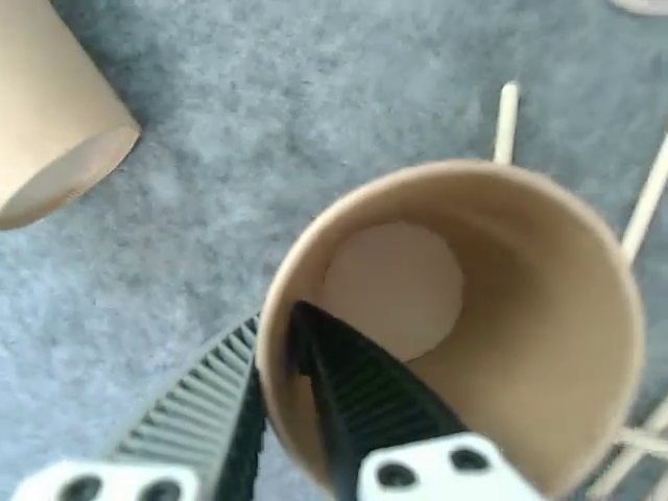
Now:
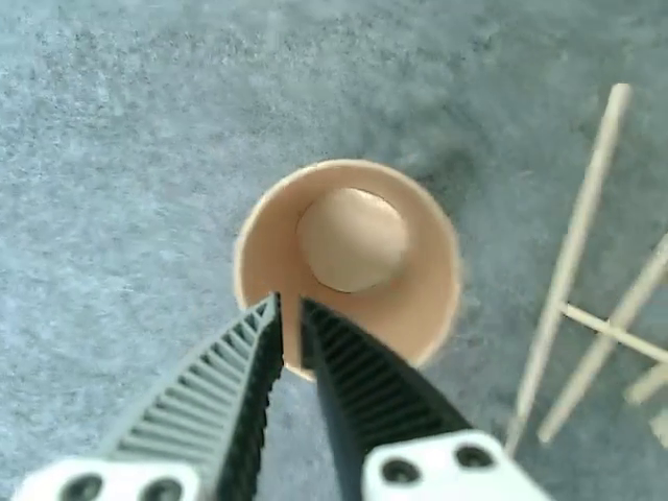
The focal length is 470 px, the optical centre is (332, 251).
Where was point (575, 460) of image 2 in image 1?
out of view
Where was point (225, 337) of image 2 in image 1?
on the gripper
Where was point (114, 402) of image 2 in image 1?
out of view
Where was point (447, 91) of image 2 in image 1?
[293, 125]
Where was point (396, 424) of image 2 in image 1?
on the gripper
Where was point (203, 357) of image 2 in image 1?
on the gripper
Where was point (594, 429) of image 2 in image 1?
out of view
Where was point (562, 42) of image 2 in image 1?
[425, 47]
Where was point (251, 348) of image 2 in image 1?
on the gripper
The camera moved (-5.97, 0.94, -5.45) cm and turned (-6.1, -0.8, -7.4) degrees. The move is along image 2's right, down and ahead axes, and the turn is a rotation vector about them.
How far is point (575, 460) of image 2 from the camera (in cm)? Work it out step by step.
Same point in image 1: out of view, so can't triangulate
Depth ≈ 25.1 cm
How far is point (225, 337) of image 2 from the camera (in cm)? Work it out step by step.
Same point in image 1: it moves with the camera, so can't triangulate
Depth ≈ 11.0 cm
